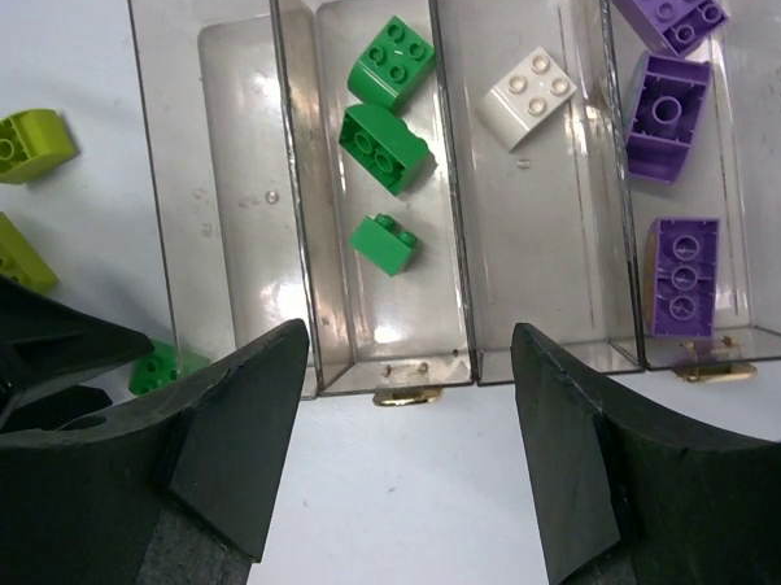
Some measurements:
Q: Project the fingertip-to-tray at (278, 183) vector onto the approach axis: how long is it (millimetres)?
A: 165
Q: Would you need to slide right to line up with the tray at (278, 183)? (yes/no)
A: No.
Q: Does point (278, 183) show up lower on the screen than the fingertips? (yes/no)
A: No.
